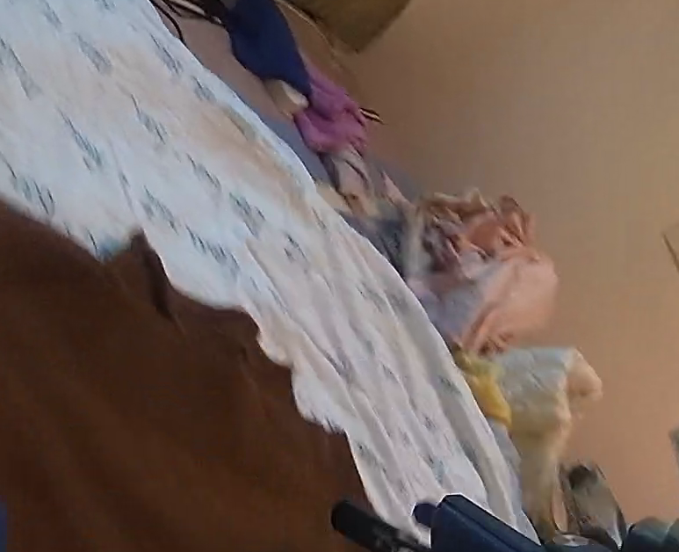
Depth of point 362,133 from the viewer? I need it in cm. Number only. 109.7
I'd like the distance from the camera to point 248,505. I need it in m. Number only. 0.325
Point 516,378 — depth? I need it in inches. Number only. 39.4
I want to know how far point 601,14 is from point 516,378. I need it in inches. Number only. 66.2
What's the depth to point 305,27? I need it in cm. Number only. 151.6
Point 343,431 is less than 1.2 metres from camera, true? yes
